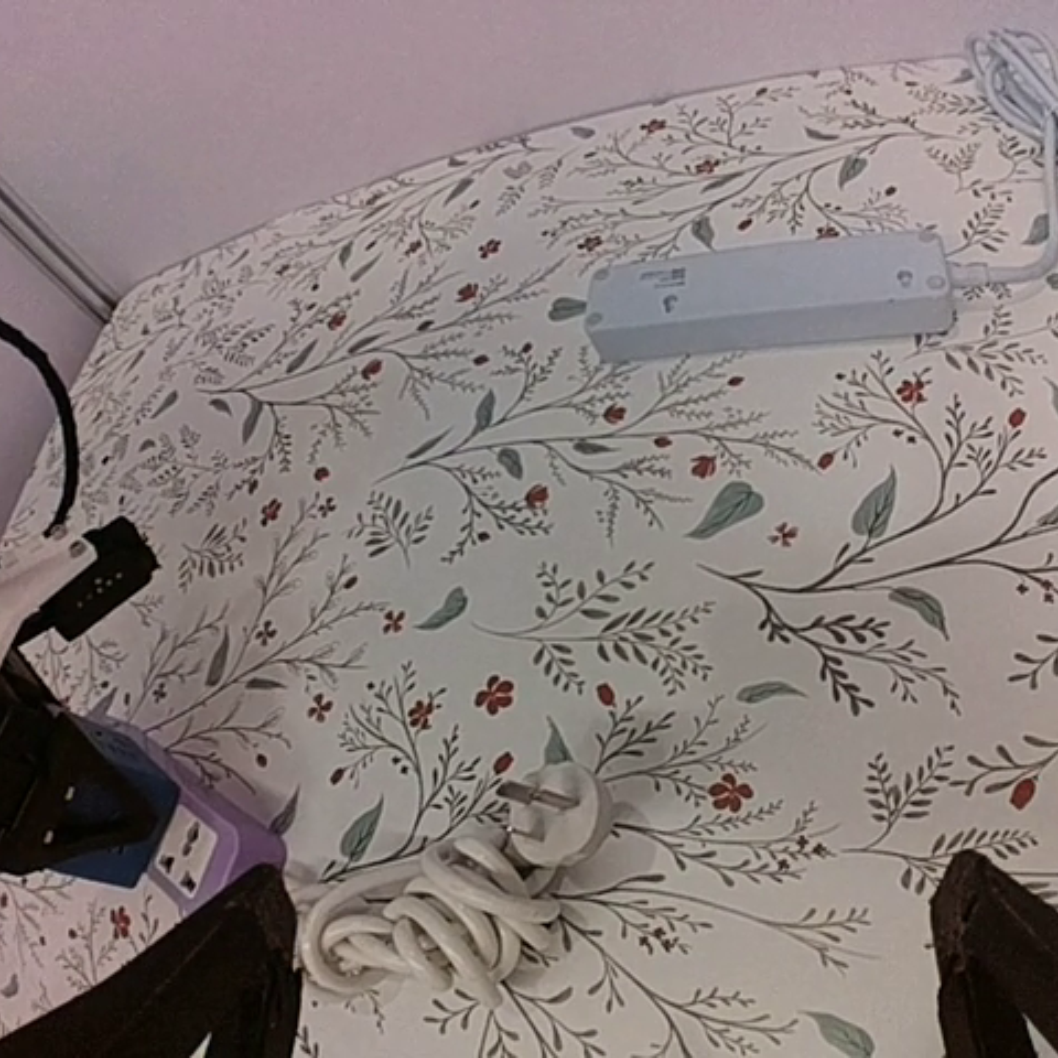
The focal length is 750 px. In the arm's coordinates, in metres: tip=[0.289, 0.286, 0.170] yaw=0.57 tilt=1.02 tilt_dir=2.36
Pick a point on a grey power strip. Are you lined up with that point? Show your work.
Grey power strip: pixel (818, 292)
Spot straight below the gripper: (779, 920)
Offset right in the image: about 0.055 m
Offset up in the image: about 0.243 m
Image right, in the arm's axes = (cos(yaw), sin(yaw)) = (cos(0.57), sin(0.57)) = (0.842, 0.540)
Image up, in the arm's axes = (-sin(yaw), cos(yaw)) = (-0.540, 0.842)
Move = offset right * image right + offset up * image up = 0.055 * (0.842, 0.540) + 0.243 * (-0.540, 0.842) = (-0.085, 0.234) m
Target = tip + move = (0.289, 0.286) + (-0.085, 0.234) = (0.204, 0.520) m
Distance to move = sqrt((-0.085)^2 + 0.234^2) = 0.249 m
Lined up (within 0.02 m)? 0.249 >= 0.02, so no
